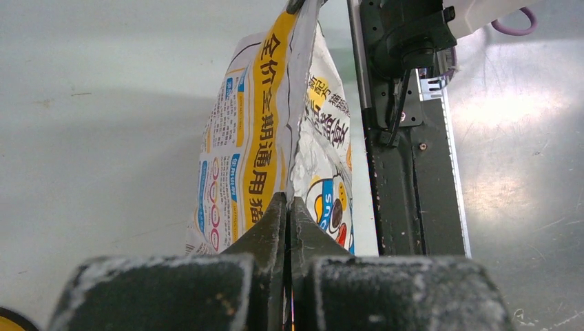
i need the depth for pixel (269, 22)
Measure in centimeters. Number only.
43.4
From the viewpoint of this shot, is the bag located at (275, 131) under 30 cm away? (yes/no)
yes
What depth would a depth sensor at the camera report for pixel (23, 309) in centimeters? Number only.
36.9
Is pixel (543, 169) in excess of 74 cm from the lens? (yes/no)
no
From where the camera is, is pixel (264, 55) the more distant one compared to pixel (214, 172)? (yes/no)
no
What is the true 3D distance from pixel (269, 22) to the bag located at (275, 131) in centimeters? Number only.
33.3
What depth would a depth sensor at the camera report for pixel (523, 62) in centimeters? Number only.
46.3
